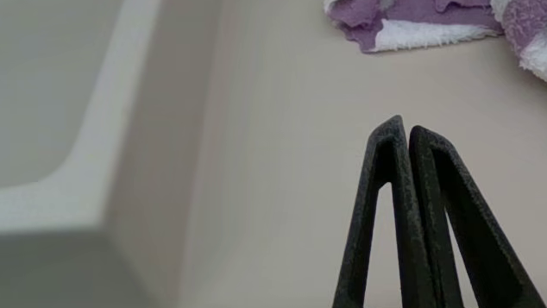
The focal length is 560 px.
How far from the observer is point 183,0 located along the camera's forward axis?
10.37 inches

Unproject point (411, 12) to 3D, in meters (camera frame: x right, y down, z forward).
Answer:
(0.072, -0.074, 0.282)

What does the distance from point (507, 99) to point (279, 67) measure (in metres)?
0.11

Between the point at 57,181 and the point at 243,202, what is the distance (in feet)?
0.25

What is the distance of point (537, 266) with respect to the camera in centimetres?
19.0

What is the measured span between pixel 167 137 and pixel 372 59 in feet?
0.37

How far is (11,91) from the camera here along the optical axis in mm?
344

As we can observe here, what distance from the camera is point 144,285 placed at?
187 millimetres

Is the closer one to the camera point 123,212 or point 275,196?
point 123,212

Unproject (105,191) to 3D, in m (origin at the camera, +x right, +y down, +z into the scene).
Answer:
(-0.048, 0.011, 0.174)

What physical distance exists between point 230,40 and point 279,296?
0.15 meters

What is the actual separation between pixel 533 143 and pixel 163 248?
15.6 centimetres

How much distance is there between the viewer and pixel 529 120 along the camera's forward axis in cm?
23.4

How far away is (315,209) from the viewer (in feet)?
0.74

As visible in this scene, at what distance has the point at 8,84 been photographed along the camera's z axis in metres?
0.35

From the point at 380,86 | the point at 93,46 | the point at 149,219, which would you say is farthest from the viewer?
the point at 93,46

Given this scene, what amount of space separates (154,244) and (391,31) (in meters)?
0.16

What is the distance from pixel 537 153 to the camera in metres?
0.22

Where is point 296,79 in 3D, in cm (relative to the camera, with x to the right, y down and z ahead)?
(1.2, -3.6, 27.5)

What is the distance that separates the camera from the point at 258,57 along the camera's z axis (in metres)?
0.29

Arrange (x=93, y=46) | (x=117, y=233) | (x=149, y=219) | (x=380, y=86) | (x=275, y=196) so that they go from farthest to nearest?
(x=93, y=46)
(x=380, y=86)
(x=275, y=196)
(x=149, y=219)
(x=117, y=233)

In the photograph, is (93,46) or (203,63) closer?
(203,63)
